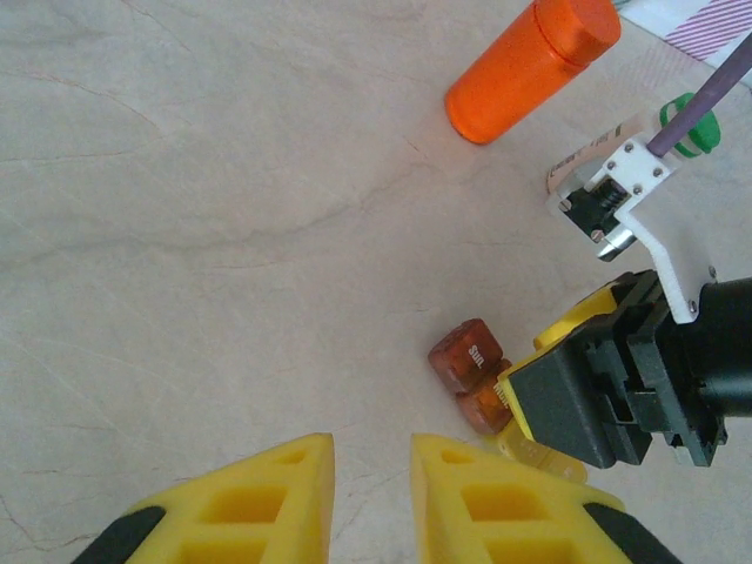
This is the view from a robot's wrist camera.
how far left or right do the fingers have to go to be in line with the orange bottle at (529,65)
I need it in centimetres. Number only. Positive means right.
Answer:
+9.7
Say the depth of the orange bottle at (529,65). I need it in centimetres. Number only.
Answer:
27.8
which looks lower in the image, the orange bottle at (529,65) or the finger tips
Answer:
the finger tips
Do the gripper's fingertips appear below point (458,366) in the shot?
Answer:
yes
